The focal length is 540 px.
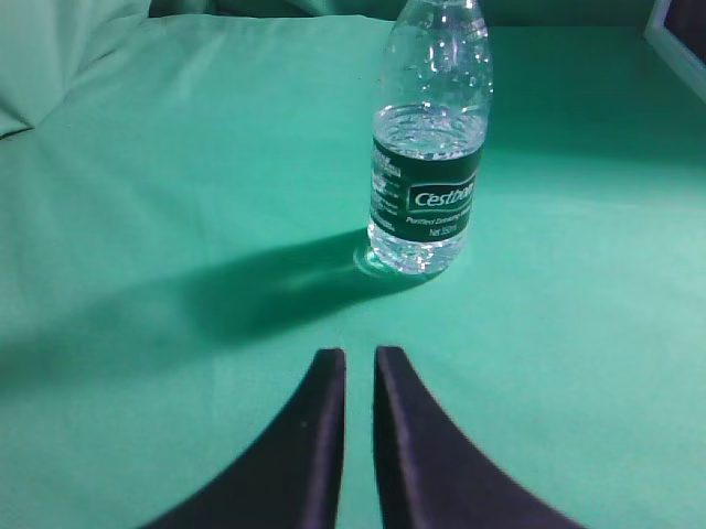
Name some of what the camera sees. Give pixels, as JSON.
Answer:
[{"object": "water bottle", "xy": [429, 154]}]

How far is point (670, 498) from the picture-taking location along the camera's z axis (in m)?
0.230

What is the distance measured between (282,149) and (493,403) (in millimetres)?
271

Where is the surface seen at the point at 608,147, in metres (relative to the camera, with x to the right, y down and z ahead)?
(0.211, -0.082, 0.451)

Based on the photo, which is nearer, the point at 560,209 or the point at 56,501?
the point at 56,501

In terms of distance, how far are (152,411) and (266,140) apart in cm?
25.9

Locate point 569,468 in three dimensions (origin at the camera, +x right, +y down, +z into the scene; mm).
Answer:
(95, 97, 240)

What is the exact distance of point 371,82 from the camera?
54.6 centimetres

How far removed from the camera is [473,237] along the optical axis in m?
0.360

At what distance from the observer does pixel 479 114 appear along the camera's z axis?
0.863ft

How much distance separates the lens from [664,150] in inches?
17.63

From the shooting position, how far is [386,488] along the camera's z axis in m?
0.093

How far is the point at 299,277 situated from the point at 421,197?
0.096 m

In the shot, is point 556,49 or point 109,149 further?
point 556,49

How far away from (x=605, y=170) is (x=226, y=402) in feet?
1.083

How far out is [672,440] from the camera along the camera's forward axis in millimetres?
250

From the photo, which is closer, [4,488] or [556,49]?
[4,488]

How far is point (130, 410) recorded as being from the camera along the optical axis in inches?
10.30
